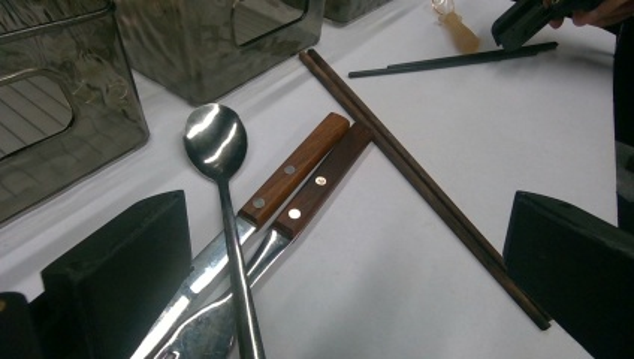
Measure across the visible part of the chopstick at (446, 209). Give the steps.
Physical size ≈ 24.8 cm
Endpoints: (305, 51), (549, 324)
Apparent size = √((549 − 305)² + (324 − 51)²) = 366 px
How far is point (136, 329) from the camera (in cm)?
6.4
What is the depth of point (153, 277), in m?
0.07
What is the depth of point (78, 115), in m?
0.15
